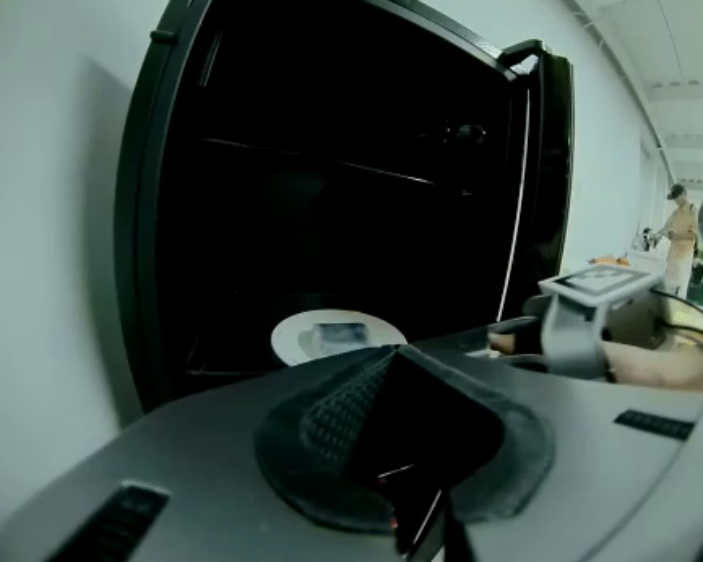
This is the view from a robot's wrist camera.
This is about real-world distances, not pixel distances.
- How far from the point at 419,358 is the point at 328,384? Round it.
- 4 cm
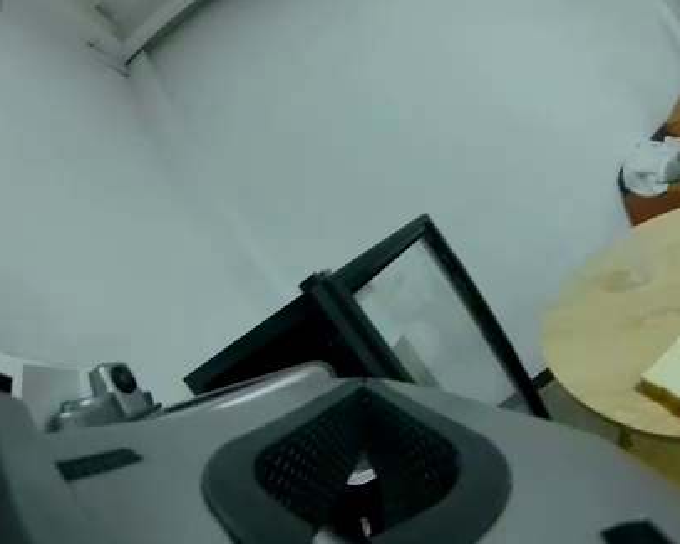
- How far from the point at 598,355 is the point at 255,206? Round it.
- 110 cm
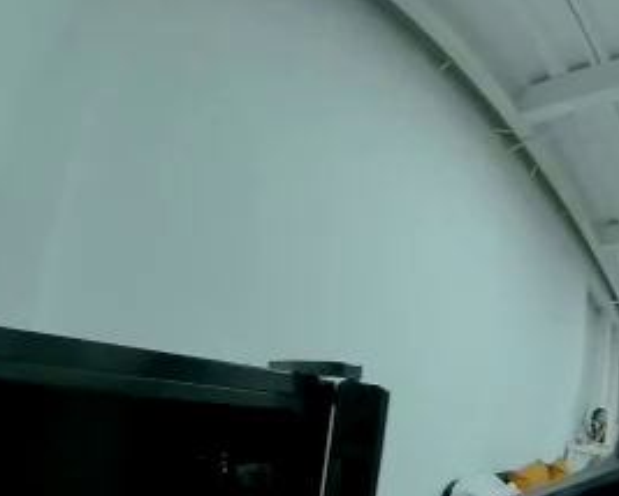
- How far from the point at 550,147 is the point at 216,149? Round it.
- 241 cm
